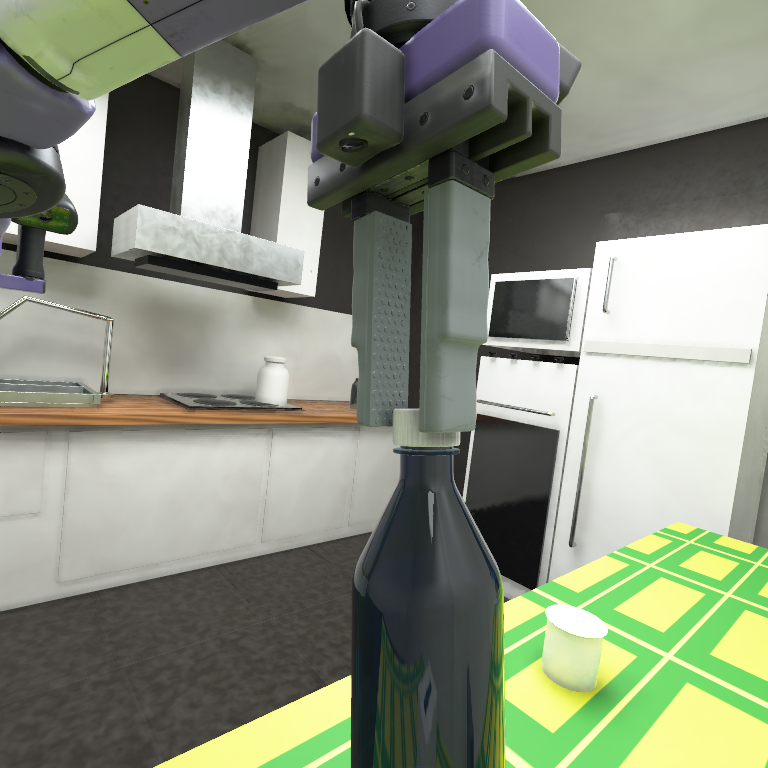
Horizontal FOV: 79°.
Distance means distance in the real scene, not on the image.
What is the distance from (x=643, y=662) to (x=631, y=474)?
58.86 inches

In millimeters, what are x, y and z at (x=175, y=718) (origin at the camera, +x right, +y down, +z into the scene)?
(-694, 1113, 1548)

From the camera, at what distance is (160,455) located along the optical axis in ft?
7.694

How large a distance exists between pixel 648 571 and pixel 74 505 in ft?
7.548

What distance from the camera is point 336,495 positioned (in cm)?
312.9

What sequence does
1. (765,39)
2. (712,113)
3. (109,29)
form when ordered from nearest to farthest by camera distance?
(109,29) < (765,39) < (712,113)

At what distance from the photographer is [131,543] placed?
2.304m

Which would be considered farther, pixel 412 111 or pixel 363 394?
pixel 363 394

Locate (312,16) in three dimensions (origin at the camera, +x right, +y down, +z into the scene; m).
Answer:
(-0.314, -1.614, 2.044)

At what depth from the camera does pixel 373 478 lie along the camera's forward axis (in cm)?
333.5

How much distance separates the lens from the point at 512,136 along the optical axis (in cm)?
16.9

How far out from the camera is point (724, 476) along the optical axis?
1.921 meters

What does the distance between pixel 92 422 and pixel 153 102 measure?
6.251ft

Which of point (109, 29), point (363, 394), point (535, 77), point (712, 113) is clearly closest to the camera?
point (535, 77)

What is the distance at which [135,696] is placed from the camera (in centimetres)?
162.1

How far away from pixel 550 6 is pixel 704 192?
4.592 ft

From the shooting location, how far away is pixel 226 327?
121.21 inches

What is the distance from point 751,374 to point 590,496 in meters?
0.873

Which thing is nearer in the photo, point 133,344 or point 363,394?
point 363,394

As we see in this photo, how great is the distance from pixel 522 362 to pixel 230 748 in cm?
235.6

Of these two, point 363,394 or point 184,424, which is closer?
point 363,394

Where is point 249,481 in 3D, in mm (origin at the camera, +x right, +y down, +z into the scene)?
(-777, 564, 2690)

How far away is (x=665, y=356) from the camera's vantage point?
2.091 metres
